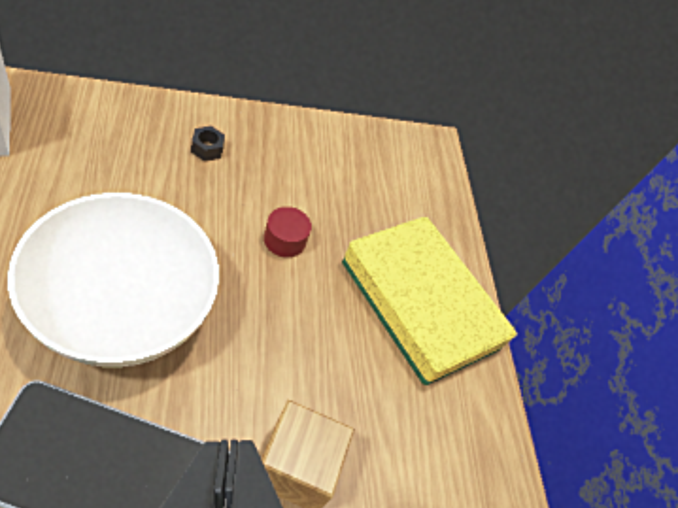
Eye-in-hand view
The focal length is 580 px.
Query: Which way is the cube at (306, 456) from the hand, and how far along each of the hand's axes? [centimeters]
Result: 3.1 centimeters to the right, 9.4 centimeters down and 15.2 centimeters forward
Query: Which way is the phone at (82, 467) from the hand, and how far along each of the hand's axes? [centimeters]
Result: 9.6 centimeters to the left, 10.6 centimeters down and 16.0 centimeters forward
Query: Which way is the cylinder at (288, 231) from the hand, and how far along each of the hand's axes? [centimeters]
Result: 2.6 centimeters to the right, 0.6 centimeters up and 29.6 centimeters forward
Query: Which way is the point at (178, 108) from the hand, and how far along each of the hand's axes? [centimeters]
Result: 6.7 centimeters to the left, 9.6 centimeters up and 40.6 centimeters forward
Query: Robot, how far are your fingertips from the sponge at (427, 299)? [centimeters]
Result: 29.2 centimeters
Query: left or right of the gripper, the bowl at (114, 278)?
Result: left
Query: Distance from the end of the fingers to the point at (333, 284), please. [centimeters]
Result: 29.9 centimeters
